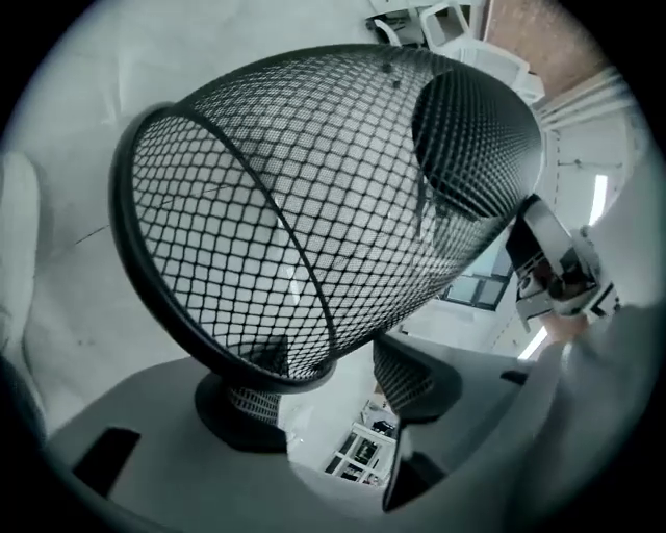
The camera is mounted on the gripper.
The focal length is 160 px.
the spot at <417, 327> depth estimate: 3.687m
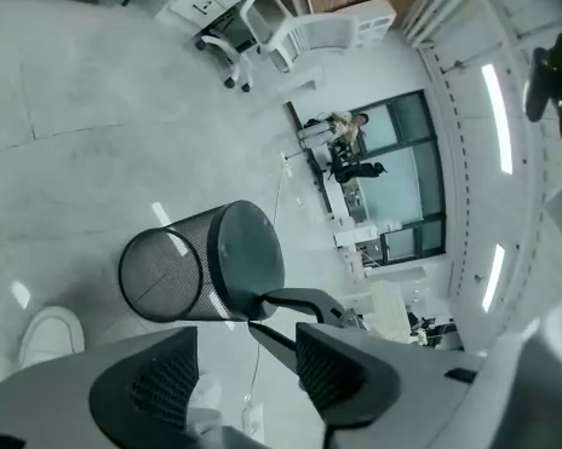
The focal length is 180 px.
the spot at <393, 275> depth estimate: 3.756m
